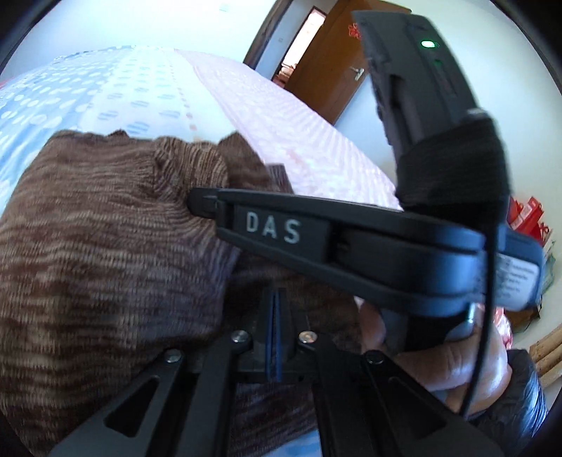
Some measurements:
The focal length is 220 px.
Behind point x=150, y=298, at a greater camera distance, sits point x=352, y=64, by 143 centimetres.
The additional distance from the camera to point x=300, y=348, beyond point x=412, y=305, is 4 centimetres.
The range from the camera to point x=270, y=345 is 7 centimetres.
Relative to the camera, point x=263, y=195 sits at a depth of 7 centimetres.
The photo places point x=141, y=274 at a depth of 8 centimetres.
